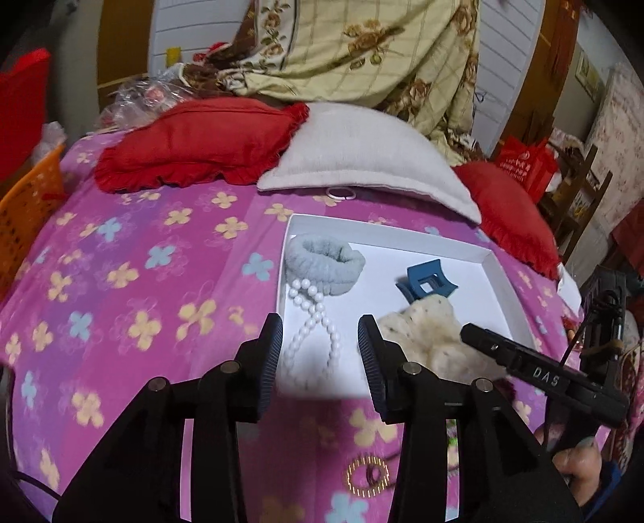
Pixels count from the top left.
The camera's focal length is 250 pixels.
[INFO] length of the grey fluffy scrunchie seen at column 327, row 262: 7.8 centimetres.
[INFO] the grey fluffy scrunchie seen at column 327, row 262 span across: 5.3 centimetres.
[INFO] the grey fluffy scrunchie seen at column 327, row 262 → the white shallow box seen at column 486, row 300 length: 26.4 centimetres.
